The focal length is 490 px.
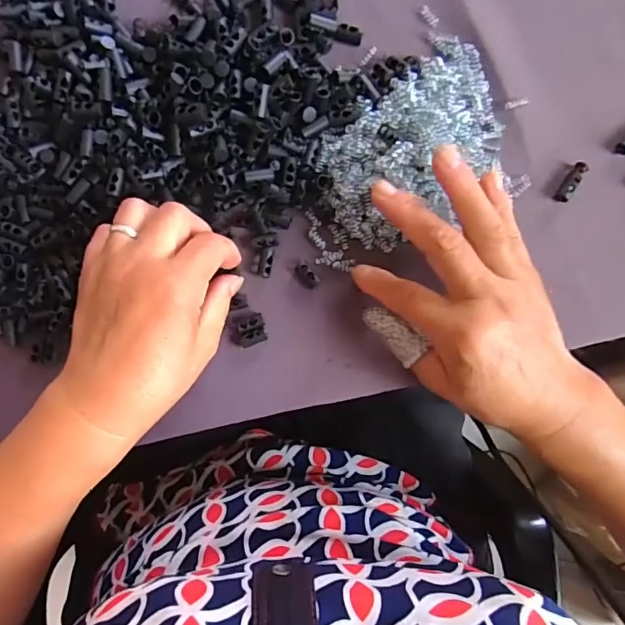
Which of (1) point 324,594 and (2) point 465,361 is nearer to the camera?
(1) point 324,594

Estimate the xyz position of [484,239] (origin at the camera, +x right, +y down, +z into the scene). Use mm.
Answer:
(88, -37, 267)

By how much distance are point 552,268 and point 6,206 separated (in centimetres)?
35.6

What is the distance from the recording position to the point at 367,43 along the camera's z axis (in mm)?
334

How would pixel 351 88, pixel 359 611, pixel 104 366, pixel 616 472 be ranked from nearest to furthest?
pixel 359 611, pixel 104 366, pixel 616 472, pixel 351 88

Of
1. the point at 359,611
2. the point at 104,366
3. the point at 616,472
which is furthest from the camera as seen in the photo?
the point at 616,472

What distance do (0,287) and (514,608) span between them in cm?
34.3

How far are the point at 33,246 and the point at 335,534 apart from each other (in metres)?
0.265

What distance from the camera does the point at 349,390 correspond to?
33.0 centimetres

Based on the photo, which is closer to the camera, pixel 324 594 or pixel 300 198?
pixel 324 594

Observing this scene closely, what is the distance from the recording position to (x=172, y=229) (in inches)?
10.46

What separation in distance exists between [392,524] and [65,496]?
198 millimetres

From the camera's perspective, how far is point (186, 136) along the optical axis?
30.3 centimetres

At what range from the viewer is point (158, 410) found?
261mm

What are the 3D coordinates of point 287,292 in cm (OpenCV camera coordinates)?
(-1.8, -1.2, 32.6)

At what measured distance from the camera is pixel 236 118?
305 millimetres

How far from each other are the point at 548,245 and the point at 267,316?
18.7 centimetres

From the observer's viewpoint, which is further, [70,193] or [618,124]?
[618,124]

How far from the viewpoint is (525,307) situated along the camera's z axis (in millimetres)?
275

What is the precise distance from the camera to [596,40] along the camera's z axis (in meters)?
0.345

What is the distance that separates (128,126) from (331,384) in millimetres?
208

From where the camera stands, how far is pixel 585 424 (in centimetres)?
28.5

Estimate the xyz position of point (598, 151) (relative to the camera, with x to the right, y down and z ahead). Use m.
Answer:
(0.179, -0.100, 0.335)
